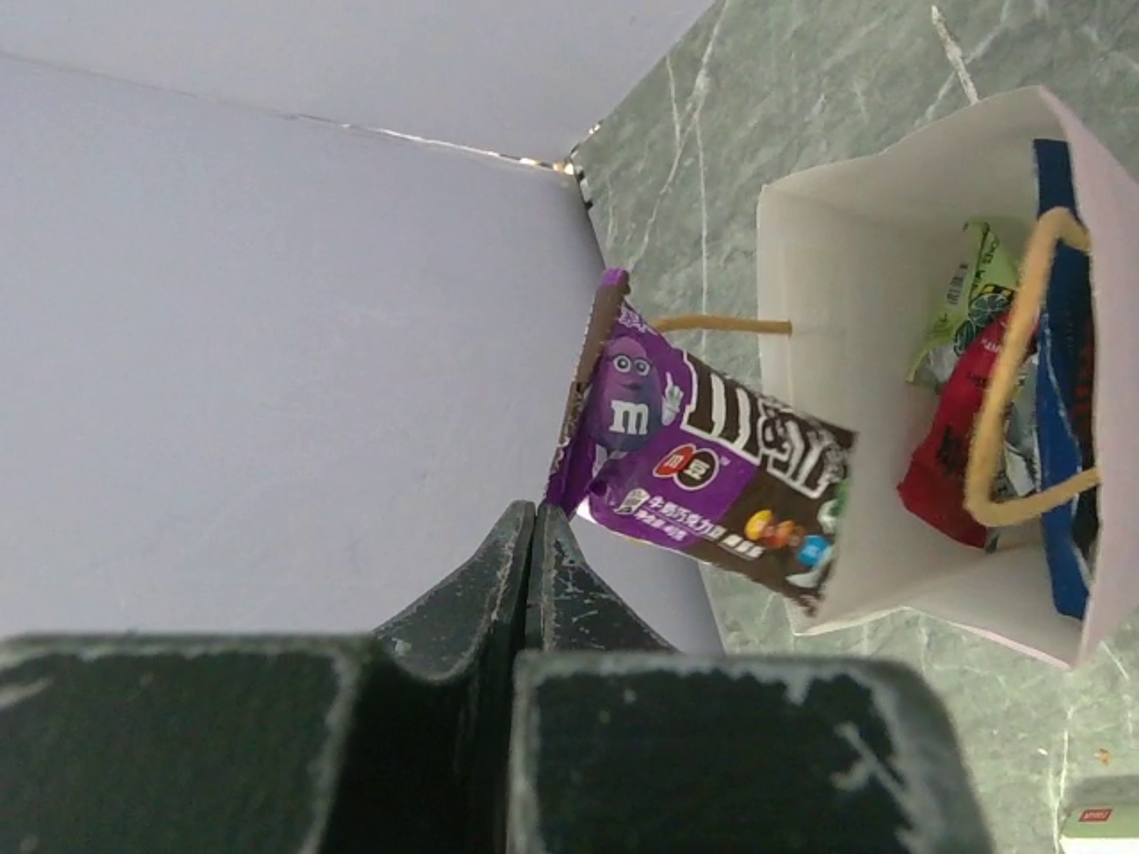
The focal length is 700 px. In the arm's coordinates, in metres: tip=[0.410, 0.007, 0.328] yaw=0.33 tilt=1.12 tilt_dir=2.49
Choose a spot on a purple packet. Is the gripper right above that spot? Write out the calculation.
Purple packet: pixel (682, 461)
Where the gripper would land: (625, 512)
Gap right in the image ≈ 0.006 m
Gap up in the image ≈ 0.012 m
Image right, in the arm's axes = (cos(yaw), sin(yaw)) = (cos(0.33), sin(0.33)) = (0.946, 0.324)
Image up, in the arm's axes = (-sin(yaw), cos(yaw)) = (-0.324, 0.946)
Move = gap right × image right + gap up × image up = 0.006 × (0.946, 0.324) + 0.012 × (-0.324, 0.946) = (0.002, 0.013) m
Goal = tip + move = (0.410, 0.007) + (0.002, 0.013) = (0.412, 0.020) m
Distance to move = √(0.002² + 0.013²) = 0.013 m
Lined up (within 0.02 m)? 0.013 < 0.02, so yes
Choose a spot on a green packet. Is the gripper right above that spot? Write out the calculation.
Green packet: pixel (983, 285)
Where the gripper would land: (625, 512)
Gap right in the image ≈ -0.006 m, after correcting for the viewing angle (in raw pixels, the point is right of the landing spot)
Gap up in the image ≈ 0.079 m
Image right, in the arm's axes = (cos(yaw), sin(yaw)) = (cos(0.33), sin(0.33)) = (0.946, 0.324)
Image up, in the arm's axes = (-sin(yaw), cos(yaw)) = (-0.324, 0.946)
Move = gap right × image right + gap up × image up = -0.006 × (0.946, 0.324) + 0.079 × (-0.324, 0.946) = (-0.031, 0.073) m
Goal = tip + move = (0.410, 0.007) + (-0.031, 0.073) = (0.379, 0.080) m
Distance to move = √((-0.031)² + 0.073²) = 0.079 m
Lined up (within 0.02 m)? 0.079 ≥ 0.02, so no
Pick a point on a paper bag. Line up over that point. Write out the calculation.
Paper bag: pixel (860, 235)
Where the gripper would land: (625, 512)
Gap right in the image ≈ -0.025 m, after correcting for the viewing angle (in raw pixels, the point is right of the landing spot)
Gap up in the image ≈ 0.093 m
Image right, in the arm's axes = (cos(yaw), sin(yaw)) = (cos(0.33), sin(0.33)) = (0.946, 0.324)
Image up, in the arm's axes = (-sin(yaw), cos(yaw)) = (-0.324, 0.946)
Move = gap right × image right + gap up × image up = -0.025 × (0.946, 0.324) + 0.093 × (-0.324, 0.946) = (-0.054, 0.080) m
Goal = tip + move = (0.410, 0.007) + (-0.054, 0.080) = (0.356, 0.087) m
Distance to move = √((-0.054)² + 0.080²) = 0.097 m
Lined up already (within 0.02 m)? 0.097 ≥ 0.02, so no
